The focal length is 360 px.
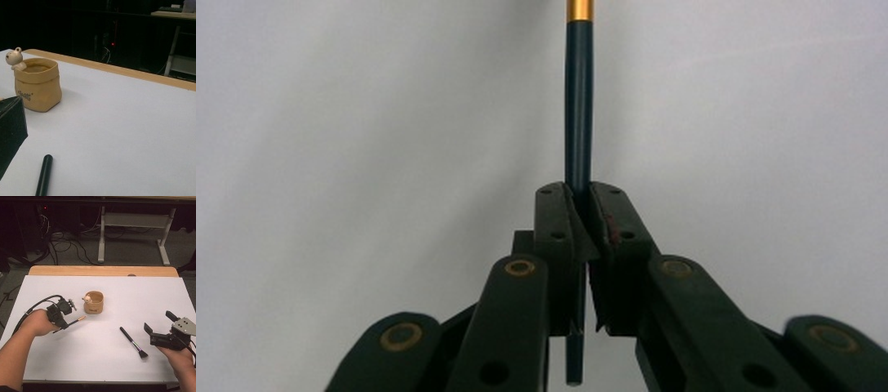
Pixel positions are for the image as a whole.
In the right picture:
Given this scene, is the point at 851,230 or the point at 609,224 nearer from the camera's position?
the point at 609,224

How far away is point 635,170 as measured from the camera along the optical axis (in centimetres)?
13.1

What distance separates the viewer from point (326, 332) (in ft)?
0.455

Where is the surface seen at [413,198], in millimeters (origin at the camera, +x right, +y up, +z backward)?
(-48, -1, -133)

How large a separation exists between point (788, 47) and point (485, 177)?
0.118 metres

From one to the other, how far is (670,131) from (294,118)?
0.453 feet

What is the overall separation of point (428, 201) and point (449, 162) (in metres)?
0.017

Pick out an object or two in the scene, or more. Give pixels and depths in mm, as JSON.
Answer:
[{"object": "thin dark-blue brush handle", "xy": [579, 105], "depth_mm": 85}]

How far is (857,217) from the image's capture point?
13.3 centimetres

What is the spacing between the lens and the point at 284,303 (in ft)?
0.451

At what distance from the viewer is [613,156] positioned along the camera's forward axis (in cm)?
13.0

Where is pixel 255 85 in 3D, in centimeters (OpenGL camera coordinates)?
(-10.5, 4.0, -12.8)

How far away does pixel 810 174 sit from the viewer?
131mm

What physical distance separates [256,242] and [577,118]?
13.3 centimetres

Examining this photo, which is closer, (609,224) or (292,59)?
(609,224)

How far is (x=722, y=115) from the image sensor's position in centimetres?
12.8

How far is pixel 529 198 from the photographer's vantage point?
0.133m

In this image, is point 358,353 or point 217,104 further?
point 217,104
